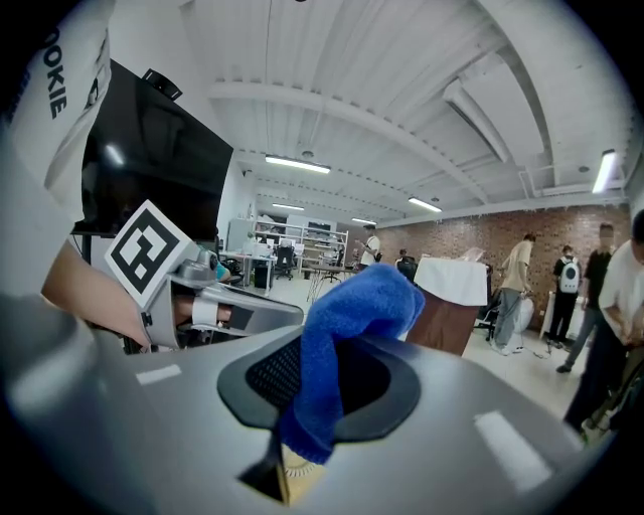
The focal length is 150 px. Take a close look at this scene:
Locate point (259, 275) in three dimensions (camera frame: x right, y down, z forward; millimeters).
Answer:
(-1412, 480, 3221)

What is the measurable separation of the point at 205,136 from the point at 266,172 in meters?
3.38

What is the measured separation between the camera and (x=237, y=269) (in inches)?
81.58

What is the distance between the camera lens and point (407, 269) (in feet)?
10.87

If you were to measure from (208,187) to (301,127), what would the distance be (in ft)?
6.65

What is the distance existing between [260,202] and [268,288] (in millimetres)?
3045

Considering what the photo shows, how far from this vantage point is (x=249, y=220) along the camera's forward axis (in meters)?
3.12

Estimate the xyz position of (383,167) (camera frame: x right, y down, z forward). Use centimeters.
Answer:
(128.5, -180.5, 280.4)

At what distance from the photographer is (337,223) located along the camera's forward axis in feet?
16.64

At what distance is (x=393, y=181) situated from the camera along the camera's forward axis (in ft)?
10.74

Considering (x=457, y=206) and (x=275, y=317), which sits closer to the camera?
(x=275, y=317)

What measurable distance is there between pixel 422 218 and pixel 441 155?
2863mm

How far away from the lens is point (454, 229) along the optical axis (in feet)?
11.45

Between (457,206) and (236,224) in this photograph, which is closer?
(236,224)

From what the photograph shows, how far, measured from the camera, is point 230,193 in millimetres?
2930

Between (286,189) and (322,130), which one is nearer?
(322,130)

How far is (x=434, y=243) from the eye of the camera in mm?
4056
